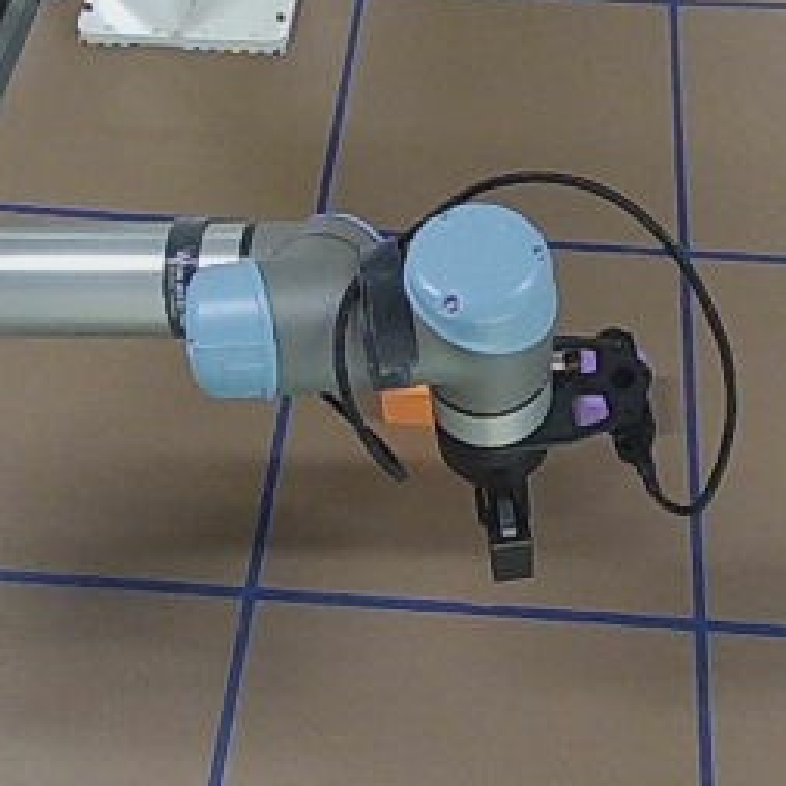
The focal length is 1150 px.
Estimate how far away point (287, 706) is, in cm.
96.3
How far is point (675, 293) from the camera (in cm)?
120.2
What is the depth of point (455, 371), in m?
0.602
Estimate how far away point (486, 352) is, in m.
0.585
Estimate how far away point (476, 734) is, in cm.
95.2
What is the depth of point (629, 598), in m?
1.019
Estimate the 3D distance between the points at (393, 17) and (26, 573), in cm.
78.0
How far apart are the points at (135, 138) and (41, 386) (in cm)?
33.0
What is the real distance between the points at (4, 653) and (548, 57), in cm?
87.6
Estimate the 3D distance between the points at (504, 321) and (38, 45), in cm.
104.6
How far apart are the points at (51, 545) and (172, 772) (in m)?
0.237
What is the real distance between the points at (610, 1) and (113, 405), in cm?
78.3
